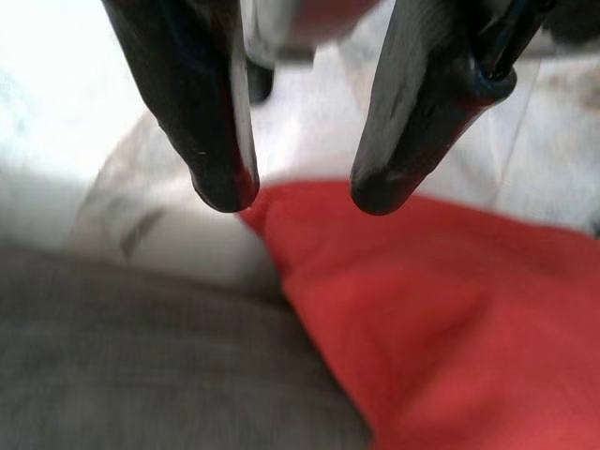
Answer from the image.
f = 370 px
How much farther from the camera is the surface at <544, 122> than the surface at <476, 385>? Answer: 61.2 centimetres.
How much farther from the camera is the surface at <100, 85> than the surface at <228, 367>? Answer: 29.1 centimetres.
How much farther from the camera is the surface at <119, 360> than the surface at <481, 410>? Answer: 10.8 centimetres.
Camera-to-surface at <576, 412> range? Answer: Roughly 14.0 centimetres from the viewpoint.
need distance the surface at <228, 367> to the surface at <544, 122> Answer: Looks like 80.4 centimetres.
